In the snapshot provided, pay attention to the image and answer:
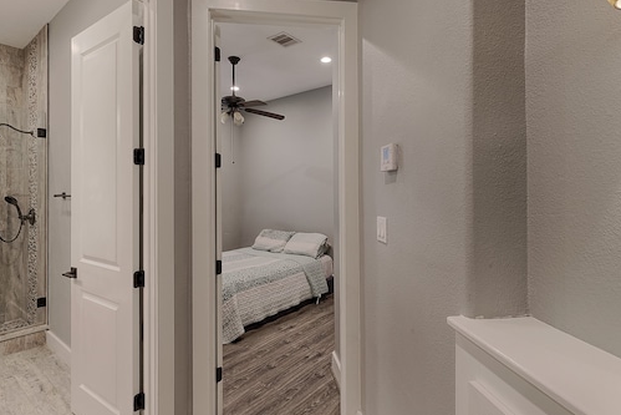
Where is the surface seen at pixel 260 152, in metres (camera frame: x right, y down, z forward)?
(-0.86, -0.96, 5.82)

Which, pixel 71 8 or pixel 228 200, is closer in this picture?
pixel 71 8

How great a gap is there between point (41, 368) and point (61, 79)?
2331 mm

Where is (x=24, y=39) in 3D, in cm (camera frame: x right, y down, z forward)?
(-274, -161, 314)

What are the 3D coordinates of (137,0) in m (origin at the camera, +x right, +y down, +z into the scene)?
(-0.86, -1.03, 1.63)

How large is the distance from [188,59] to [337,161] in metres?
1.01

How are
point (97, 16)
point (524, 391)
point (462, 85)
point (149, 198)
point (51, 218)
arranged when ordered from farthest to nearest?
point (51, 218) > point (97, 16) > point (149, 198) > point (462, 85) > point (524, 391)

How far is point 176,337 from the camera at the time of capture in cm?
179

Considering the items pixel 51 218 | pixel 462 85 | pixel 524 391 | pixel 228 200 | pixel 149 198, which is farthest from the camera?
pixel 228 200

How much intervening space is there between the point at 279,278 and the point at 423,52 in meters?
3.15

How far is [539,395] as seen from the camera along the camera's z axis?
659mm

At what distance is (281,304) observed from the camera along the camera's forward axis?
3845mm

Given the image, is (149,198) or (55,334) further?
(55,334)

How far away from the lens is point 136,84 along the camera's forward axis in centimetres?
165

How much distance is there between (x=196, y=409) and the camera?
1.87 m

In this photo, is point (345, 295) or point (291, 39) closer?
point (345, 295)

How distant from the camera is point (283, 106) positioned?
549cm

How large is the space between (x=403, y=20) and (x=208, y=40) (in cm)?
106

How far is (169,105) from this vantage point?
1689mm

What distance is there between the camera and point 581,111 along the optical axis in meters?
0.74

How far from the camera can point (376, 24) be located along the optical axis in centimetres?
159

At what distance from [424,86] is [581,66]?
1.47 feet

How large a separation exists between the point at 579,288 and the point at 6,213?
4.39m
